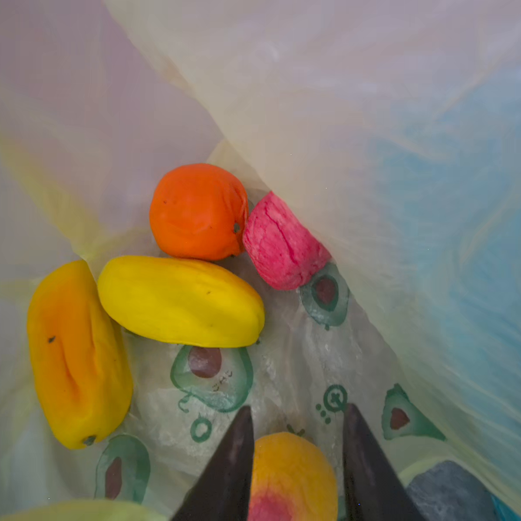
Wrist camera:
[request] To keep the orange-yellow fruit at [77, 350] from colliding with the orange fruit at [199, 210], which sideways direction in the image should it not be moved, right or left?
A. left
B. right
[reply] B
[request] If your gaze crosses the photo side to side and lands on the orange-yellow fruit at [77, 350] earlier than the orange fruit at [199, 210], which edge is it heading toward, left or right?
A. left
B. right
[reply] B
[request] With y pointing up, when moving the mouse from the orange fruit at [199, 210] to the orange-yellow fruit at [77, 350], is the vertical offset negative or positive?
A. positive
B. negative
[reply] B
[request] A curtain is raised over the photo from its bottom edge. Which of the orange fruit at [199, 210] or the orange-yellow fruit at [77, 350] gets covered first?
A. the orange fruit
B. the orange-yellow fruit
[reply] B
